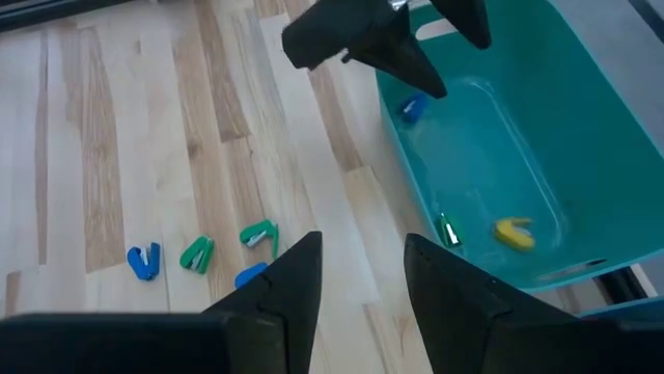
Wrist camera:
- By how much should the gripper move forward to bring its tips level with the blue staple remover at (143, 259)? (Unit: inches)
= 8.6
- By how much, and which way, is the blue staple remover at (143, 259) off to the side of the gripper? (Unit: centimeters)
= left 21.8
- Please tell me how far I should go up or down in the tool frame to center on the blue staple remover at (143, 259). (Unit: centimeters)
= down 14.5
